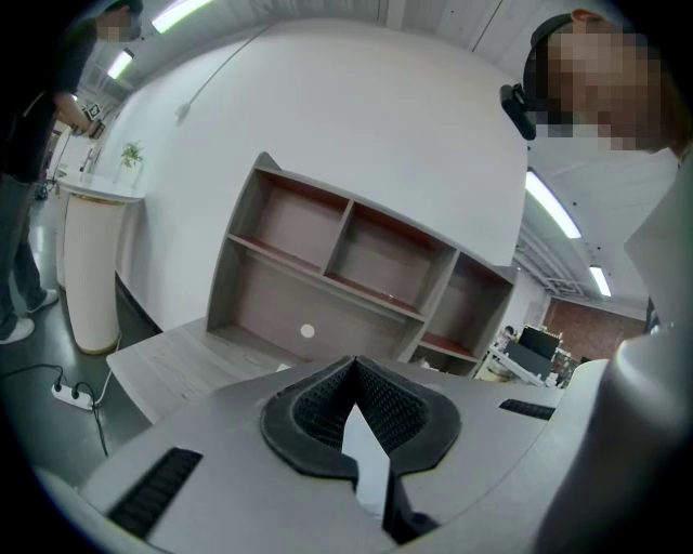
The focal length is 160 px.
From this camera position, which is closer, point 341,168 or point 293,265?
point 293,265

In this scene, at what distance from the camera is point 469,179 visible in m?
0.492

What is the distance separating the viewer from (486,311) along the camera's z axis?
18.74 inches

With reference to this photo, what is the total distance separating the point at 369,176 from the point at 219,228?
607mm

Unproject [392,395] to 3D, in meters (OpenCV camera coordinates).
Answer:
(0.021, 0.060, 0.070)

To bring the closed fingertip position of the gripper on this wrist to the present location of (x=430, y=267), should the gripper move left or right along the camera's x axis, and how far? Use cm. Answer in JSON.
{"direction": "right", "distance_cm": 25.8}

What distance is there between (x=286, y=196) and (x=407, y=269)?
0.492m

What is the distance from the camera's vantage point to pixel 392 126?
48.1cm

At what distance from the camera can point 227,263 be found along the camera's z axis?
45.1 centimetres

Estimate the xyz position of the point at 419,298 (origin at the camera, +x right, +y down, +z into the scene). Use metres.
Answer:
(0.226, 0.072, 0.511)

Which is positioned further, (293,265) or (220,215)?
(220,215)

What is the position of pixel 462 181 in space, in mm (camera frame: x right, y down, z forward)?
(422, -359, 494)

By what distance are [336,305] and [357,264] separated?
0.158m

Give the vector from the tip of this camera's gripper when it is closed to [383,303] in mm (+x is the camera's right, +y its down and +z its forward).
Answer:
(78, 18, 307)

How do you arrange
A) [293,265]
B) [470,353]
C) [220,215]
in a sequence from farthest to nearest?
[220,215] → [470,353] → [293,265]

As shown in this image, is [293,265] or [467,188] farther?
[467,188]

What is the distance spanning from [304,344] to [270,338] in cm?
14.0

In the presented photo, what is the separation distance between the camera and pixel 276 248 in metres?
0.534

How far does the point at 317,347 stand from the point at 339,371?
533 mm

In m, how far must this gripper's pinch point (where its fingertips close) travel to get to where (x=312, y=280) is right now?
0.452

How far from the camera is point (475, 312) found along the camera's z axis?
0.525m

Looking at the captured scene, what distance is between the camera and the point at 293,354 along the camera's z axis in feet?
1.863

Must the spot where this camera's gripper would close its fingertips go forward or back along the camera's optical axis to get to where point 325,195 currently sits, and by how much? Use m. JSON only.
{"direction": "forward", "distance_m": 0.324}

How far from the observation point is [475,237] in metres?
0.513

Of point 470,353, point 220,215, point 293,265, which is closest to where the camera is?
point 293,265

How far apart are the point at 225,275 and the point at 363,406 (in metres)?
0.563

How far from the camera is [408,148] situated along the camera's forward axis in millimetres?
490
